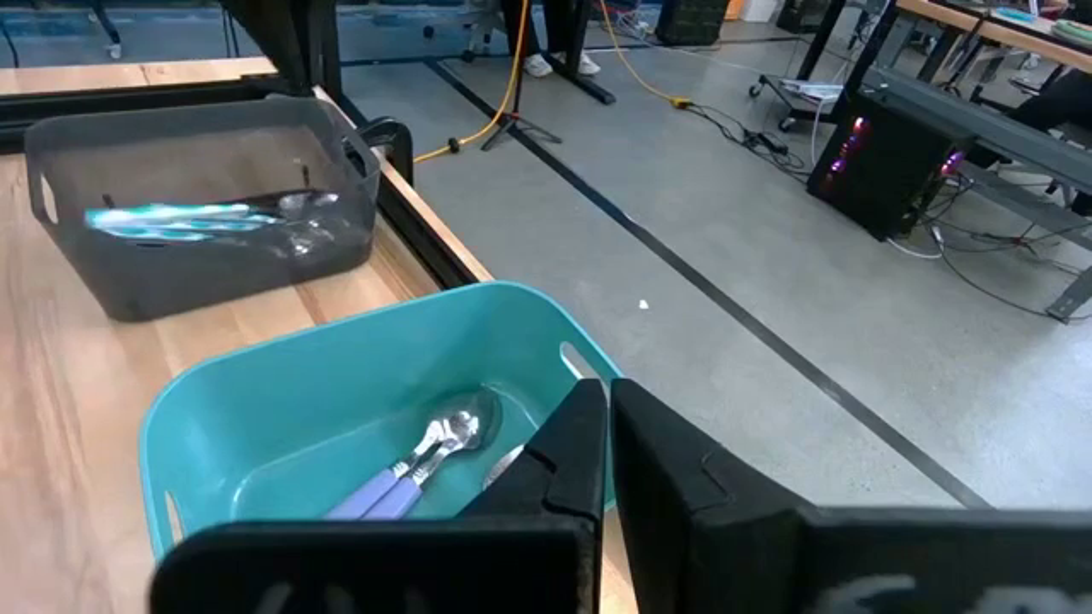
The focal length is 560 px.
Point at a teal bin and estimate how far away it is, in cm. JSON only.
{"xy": [294, 415], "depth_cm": 29.2}
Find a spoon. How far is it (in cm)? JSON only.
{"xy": [471, 425], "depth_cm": 33.1}
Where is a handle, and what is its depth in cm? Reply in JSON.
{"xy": [369, 493], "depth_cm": 28.9}
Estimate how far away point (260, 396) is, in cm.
27.4
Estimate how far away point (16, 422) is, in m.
0.30
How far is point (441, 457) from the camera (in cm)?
31.3
